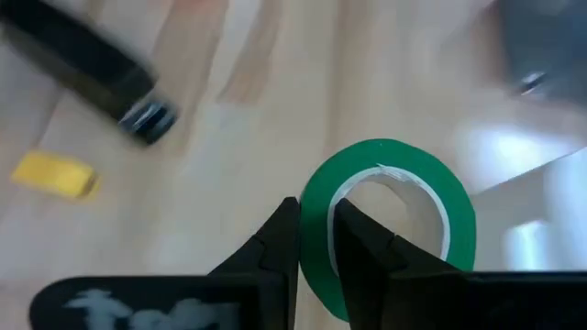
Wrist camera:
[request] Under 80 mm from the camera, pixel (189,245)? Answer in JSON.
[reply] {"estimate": false}
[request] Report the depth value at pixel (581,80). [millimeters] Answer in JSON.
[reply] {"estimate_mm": 268}
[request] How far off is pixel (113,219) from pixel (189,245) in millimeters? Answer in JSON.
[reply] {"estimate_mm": 48}
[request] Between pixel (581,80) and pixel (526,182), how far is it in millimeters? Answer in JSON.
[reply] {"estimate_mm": 179}
